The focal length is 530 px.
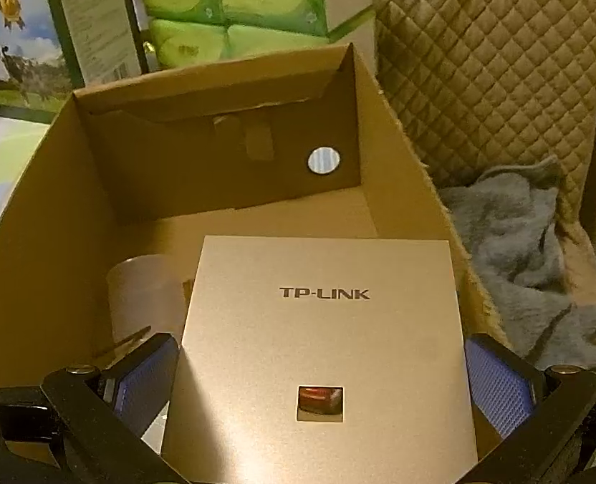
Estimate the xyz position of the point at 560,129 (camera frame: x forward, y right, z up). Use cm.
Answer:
(71.6, 38.9, 16.3)

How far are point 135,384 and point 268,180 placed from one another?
0.32m

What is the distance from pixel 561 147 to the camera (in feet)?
2.40

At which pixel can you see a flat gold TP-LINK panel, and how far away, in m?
(324,356), 0.138 m

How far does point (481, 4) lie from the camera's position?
618 mm

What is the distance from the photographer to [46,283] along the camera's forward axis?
284 mm

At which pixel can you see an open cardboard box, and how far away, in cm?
(395, 141), 27.4 cm

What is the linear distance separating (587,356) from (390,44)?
1.533 feet

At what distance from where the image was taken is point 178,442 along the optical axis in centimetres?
12.4

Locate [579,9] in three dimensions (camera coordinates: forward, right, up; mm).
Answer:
(610, 383, 314)

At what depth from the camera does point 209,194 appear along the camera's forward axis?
1.385 feet

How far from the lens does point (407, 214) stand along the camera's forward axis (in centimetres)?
27.9

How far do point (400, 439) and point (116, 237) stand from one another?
13.49 inches

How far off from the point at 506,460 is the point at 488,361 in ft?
0.18

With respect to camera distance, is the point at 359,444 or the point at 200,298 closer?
the point at 359,444

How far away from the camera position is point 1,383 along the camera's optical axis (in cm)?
21.7

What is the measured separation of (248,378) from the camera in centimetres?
13.5

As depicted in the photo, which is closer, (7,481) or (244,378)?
(7,481)

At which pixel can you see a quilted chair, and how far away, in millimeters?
[496,19], 630 millimeters

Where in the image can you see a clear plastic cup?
(141,291)

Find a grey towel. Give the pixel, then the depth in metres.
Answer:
[524, 248], 0.684 metres

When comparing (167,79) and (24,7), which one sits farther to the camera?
(24,7)
